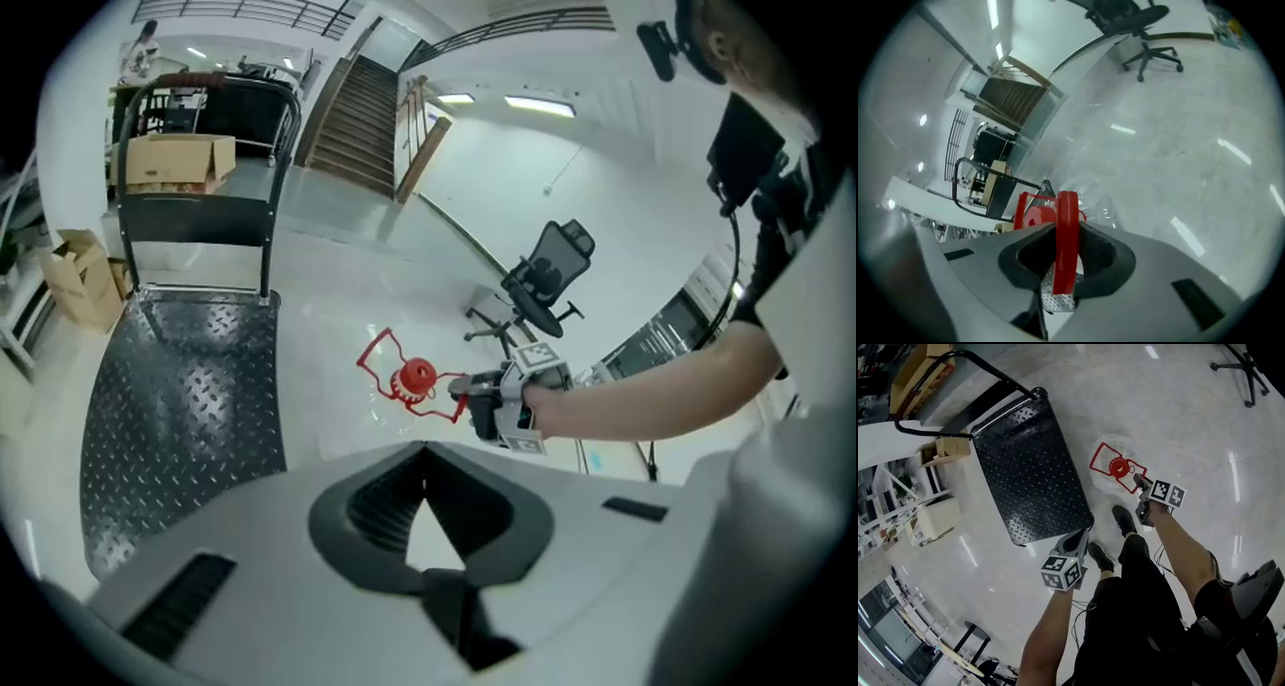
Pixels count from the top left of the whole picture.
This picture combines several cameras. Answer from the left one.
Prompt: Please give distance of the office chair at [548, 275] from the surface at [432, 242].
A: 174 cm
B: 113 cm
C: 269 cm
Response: B

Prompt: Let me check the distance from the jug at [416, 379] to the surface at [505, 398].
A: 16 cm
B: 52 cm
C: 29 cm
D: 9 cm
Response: A

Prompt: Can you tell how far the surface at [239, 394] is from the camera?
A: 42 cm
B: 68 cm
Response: A

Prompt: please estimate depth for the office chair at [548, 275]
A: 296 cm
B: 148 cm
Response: B

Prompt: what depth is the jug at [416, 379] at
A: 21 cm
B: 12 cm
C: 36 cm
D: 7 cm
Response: C

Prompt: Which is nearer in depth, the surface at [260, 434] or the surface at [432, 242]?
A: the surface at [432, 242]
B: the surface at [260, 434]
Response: B

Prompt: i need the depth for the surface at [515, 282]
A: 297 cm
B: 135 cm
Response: B

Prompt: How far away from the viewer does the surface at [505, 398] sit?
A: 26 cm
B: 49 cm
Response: A

